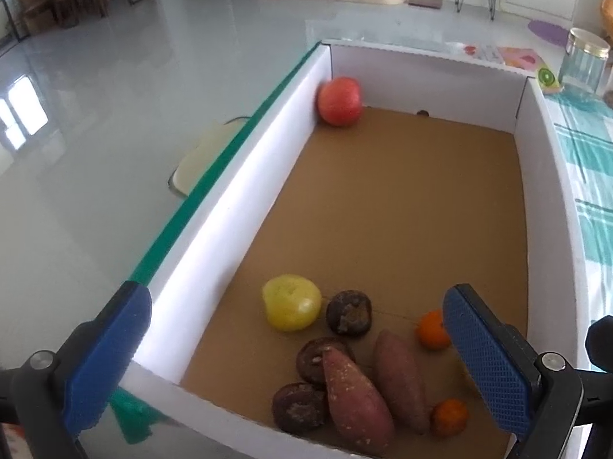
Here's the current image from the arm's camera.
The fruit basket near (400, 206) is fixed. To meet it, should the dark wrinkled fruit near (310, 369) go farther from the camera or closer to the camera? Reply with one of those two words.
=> farther
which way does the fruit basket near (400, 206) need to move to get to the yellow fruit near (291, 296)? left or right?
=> left
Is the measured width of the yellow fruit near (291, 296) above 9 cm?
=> no
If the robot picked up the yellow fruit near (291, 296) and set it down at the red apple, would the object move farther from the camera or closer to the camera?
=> farther
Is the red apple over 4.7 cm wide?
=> yes
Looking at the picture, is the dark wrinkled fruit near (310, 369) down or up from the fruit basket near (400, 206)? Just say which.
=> down
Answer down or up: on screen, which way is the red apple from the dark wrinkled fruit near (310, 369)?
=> up
